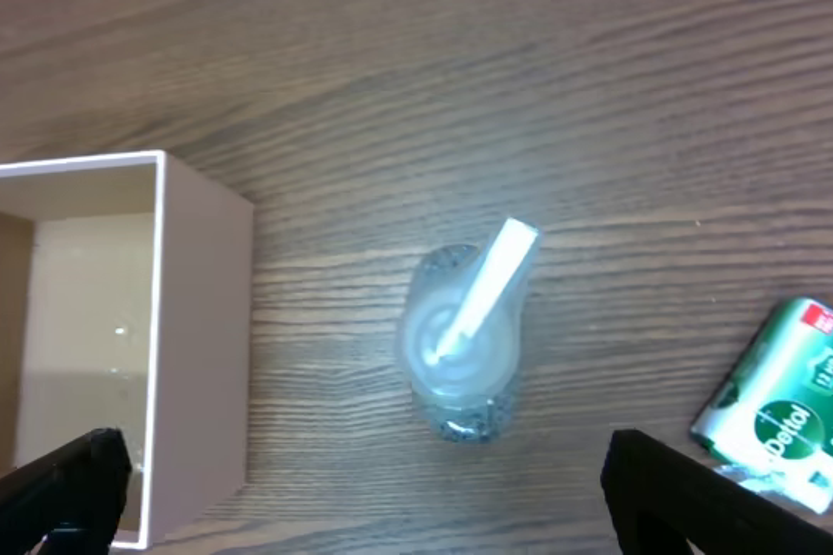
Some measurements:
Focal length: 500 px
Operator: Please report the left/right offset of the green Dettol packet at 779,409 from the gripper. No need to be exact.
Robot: 199 millimetres right.
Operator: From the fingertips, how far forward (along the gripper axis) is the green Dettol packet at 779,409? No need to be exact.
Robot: 117 millimetres.
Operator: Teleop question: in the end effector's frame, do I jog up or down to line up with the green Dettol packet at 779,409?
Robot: Down.
